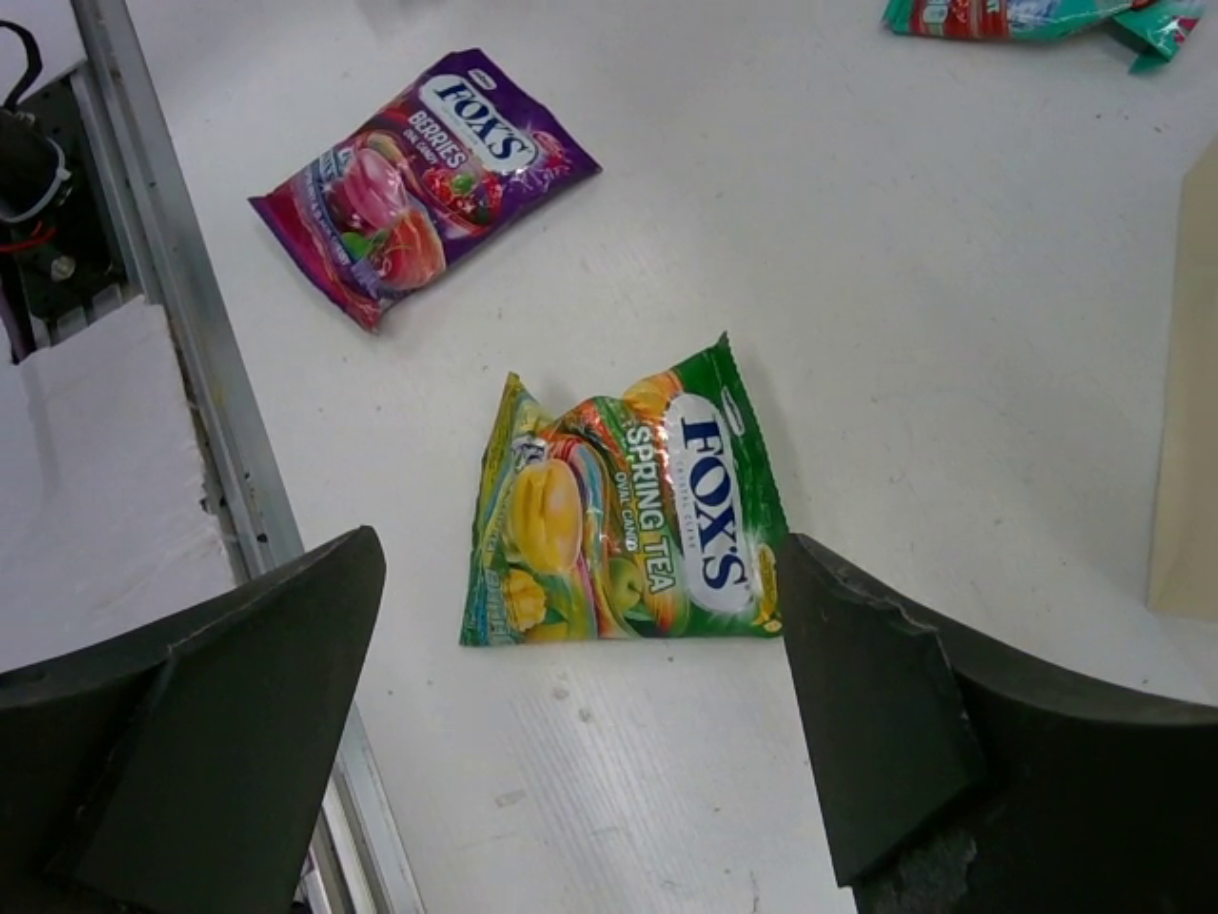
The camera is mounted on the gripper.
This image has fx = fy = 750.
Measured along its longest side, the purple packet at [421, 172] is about 17.3 centimeters.
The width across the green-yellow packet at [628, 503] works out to 14.2 centimeters.
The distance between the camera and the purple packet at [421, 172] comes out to 41.6 centimeters.
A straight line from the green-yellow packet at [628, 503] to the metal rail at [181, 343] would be 33.8 centimeters long.
